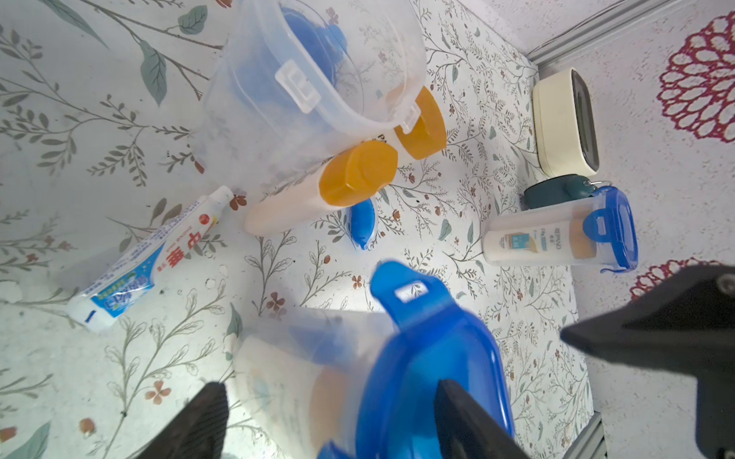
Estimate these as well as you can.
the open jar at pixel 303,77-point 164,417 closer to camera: open jar at pixel 303,77
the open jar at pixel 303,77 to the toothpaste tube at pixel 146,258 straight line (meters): 0.13
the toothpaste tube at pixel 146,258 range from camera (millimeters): 160
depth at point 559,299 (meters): 0.58
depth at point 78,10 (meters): 0.16
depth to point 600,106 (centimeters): 68
